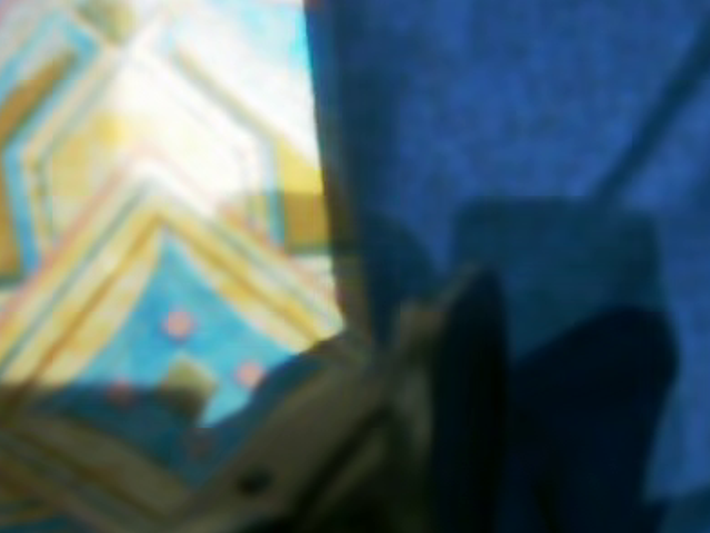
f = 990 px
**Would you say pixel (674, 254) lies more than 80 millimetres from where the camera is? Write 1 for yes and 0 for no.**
1

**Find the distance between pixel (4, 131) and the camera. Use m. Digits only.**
0.17

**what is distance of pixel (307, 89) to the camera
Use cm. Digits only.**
17

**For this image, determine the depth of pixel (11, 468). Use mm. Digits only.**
166

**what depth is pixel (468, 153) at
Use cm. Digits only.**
15

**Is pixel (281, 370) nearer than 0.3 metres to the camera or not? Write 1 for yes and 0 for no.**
1

